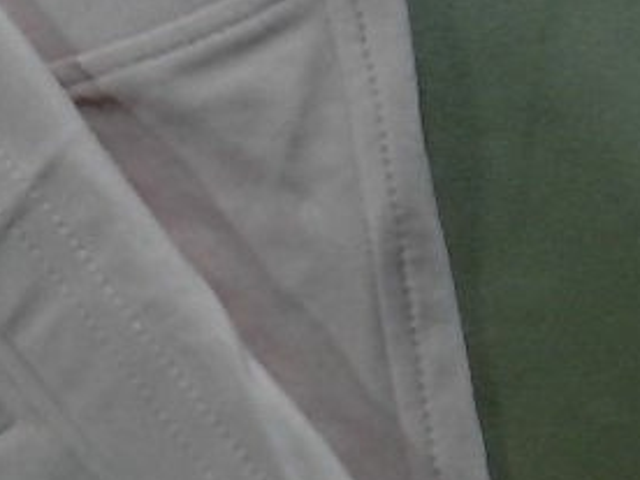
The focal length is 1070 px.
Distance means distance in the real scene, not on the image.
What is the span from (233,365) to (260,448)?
0.013m

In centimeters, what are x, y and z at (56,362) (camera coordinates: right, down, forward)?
(-4.1, 1.9, 16.5)

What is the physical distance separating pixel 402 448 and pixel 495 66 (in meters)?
0.060

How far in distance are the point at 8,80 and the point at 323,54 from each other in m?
0.050

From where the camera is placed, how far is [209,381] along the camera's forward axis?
0.164 m

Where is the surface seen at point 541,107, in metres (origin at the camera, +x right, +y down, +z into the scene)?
(0.033, -0.020, 0.164)

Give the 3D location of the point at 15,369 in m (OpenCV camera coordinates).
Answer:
(-0.048, 0.020, 0.166)

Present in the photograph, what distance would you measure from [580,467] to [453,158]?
5.0cm

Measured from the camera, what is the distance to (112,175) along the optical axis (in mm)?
165

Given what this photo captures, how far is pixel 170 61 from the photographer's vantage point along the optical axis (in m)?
0.165

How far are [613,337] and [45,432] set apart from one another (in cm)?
8.8

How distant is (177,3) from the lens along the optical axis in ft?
0.540

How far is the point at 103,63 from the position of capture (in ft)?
0.543

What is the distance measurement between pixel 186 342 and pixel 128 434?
0.017m

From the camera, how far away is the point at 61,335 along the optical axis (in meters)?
0.165

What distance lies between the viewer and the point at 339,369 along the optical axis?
165 millimetres

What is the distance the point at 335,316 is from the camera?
16.5cm

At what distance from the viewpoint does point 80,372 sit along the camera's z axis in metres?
0.165
